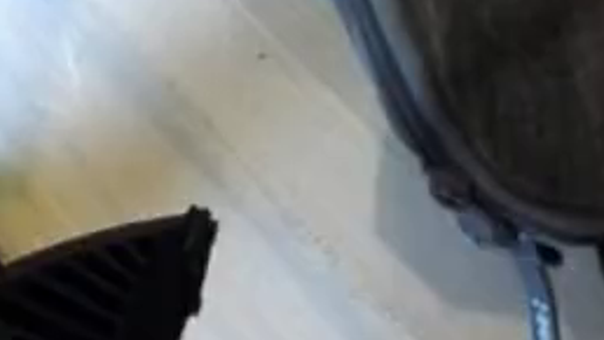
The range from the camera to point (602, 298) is 237 millimeters.
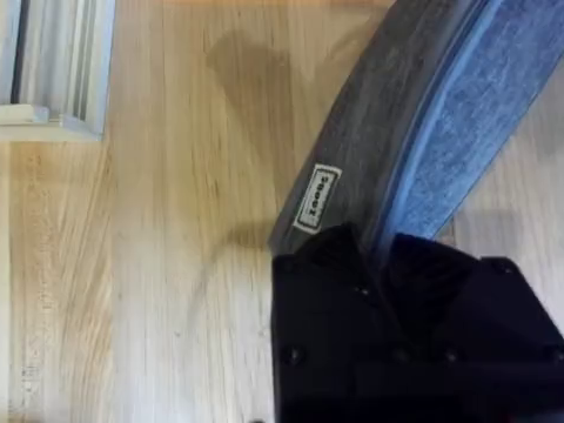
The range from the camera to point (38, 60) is 283 millimeters.
